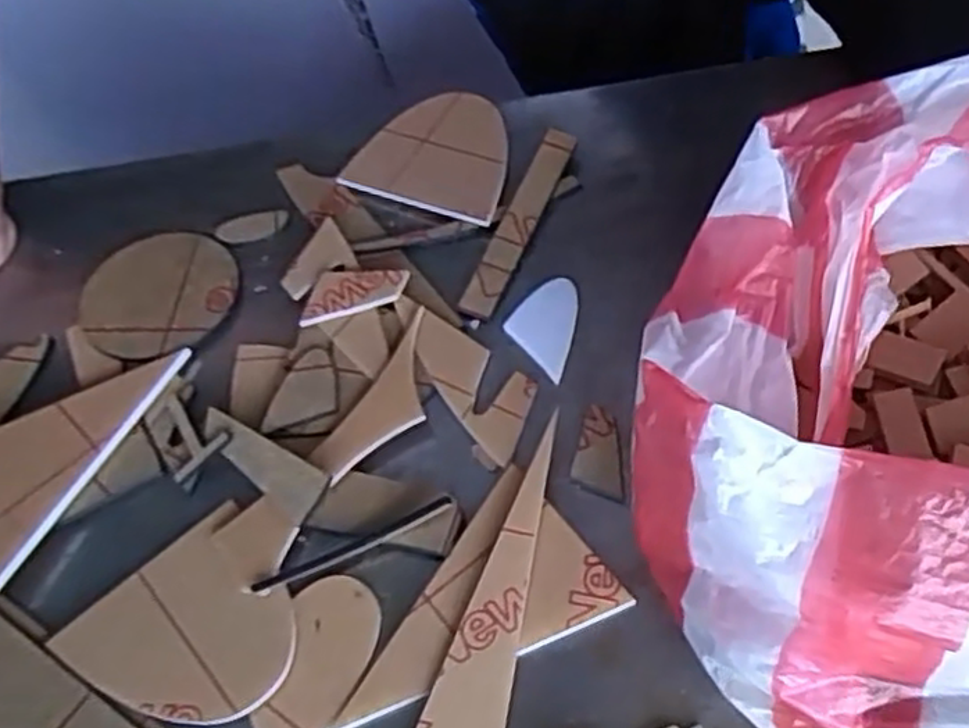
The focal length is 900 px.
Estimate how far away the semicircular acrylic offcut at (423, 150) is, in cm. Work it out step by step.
Edges: (338, 173), (507, 173)
Real size ≈ 8.4 cm
Apparent size = 507 − 338 = 169 px
Depth = focal length × real size ÷ apparent size = 900 × 8.4 ÷ 169 = 44.7 cm
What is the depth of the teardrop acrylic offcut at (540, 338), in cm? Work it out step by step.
Edges: (504, 321), (561, 381)
Real size ≈ 3.7 cm
Apparent size = √((561 − 504)² + (381 − 321)²) = 83 px
Depth = focal length × real size ÷ apparent size = 900 × 3.7 ÷ 83 = 40.1 cm
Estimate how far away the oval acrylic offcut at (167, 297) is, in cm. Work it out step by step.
Edges: (79, 297), (236, 297)
Real size ≈ 7.3 cm
Apparent size = 236 − 79 = 157 px
Depth = focal length × real size ÷ apparent size = 900 × 7.3 ÷ 157 = 41.8 cm
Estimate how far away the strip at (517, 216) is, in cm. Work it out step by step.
Edges: (564, 131), (467, 322)
Real size ≈ 10.0 cm
Apparent size = √((564 − 467)² + (322 − 131)²) = 214 px
Depth = focal length × real size ÷ apparent size = 900 × 10.0 ÷ 214 = 42.1 cm
